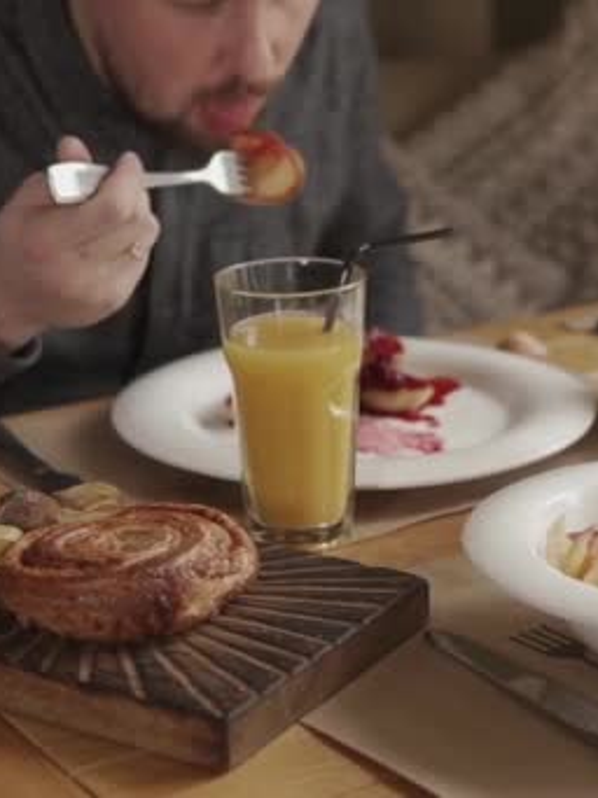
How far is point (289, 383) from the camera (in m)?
1.174
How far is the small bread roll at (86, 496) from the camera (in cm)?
115.4
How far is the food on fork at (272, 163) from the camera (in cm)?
156.4
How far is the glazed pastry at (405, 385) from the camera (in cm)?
141.5
